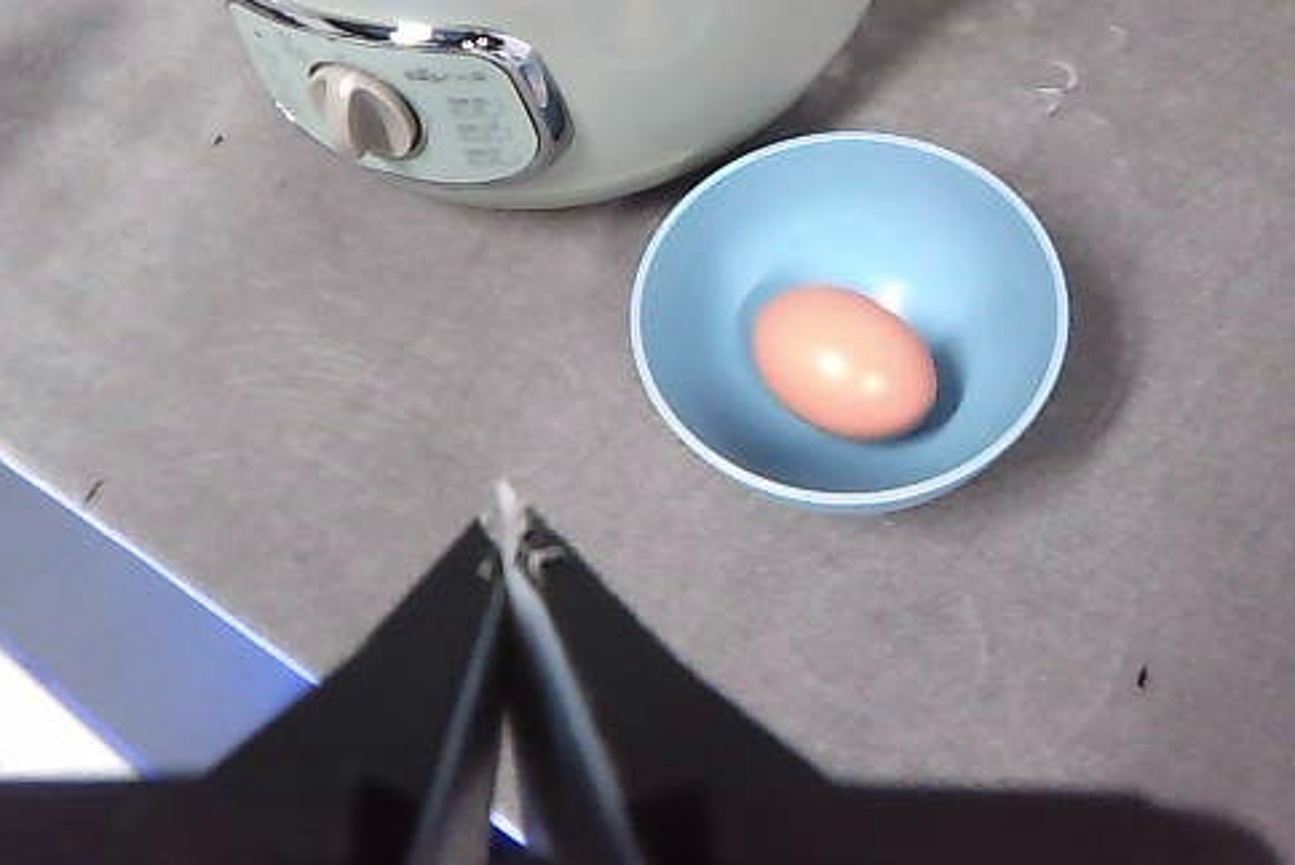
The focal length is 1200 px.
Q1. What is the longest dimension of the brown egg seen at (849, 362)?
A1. 5.9 cm

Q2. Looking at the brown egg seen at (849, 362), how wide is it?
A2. 4.2 cm

